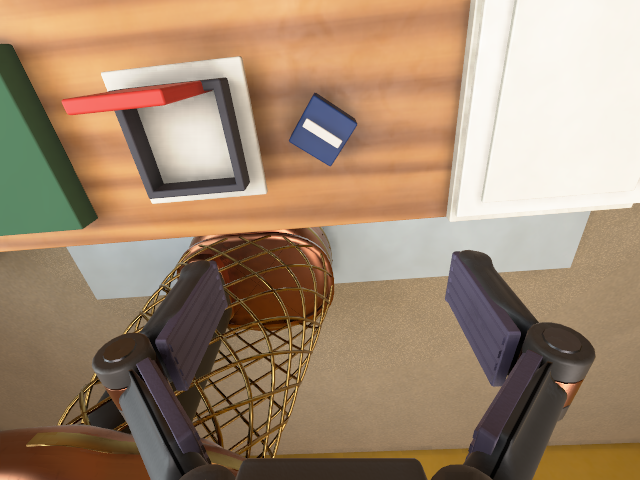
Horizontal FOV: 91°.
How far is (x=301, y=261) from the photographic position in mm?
1126

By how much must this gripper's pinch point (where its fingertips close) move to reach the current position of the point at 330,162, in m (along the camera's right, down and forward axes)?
(0.006, -0.102, 0.213)

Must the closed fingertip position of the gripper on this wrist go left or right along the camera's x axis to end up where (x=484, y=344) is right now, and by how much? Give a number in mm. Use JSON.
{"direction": "right", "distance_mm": 47}

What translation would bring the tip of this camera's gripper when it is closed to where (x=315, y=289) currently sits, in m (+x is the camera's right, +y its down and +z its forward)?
(-0.020, 0.139, 0.854)

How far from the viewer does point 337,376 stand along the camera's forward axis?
5.799ft

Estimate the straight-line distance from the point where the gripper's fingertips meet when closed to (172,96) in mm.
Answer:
174

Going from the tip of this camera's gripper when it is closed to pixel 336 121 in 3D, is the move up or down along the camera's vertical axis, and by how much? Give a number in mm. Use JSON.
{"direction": "up", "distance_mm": 139}

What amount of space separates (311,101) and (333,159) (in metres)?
0.063

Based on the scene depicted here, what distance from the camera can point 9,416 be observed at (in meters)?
2.019

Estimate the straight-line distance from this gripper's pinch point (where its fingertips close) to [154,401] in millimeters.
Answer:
78

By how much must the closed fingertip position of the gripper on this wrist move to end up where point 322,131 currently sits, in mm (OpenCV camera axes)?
(-3, -129, 193)

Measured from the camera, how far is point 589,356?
7.9cm

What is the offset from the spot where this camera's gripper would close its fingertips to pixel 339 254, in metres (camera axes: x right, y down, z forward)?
(0.078, 0.045, 1.211)

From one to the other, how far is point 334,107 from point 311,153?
0.052m

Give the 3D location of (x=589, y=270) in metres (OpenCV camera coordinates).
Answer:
(1.179, 0.133, 1.381)

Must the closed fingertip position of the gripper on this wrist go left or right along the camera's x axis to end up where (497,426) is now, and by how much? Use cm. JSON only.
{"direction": "right", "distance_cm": 3.2}

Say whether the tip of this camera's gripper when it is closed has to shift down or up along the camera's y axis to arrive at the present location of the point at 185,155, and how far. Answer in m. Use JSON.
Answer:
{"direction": "up", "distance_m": 0.103}

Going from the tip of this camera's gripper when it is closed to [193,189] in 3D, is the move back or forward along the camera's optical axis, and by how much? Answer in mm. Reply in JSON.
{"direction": "forward", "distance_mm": 178}

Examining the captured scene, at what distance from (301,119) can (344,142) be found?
51mm

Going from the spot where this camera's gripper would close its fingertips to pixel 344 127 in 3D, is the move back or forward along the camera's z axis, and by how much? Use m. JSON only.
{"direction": "forward", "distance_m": 0.194}
